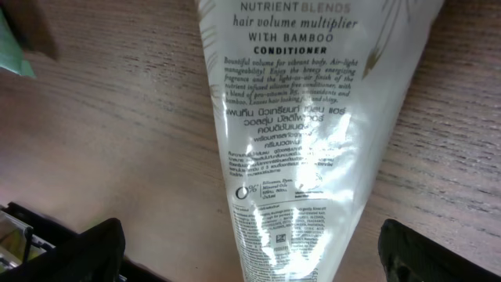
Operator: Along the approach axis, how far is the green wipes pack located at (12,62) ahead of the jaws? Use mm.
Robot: 81 millimetres along the approach axis.
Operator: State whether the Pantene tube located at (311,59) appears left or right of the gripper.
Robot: Right, that's it.
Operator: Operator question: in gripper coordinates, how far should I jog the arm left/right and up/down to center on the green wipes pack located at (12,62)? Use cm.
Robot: Shift 13.9 centimetres left and 5.1 centimetres up.
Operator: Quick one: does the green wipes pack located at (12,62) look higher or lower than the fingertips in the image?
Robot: The green wipes pack located at (12,62) is higher in the image.
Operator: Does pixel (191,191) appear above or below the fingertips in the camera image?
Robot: Pixel (191,191) appears above the fingertips in the camera image.
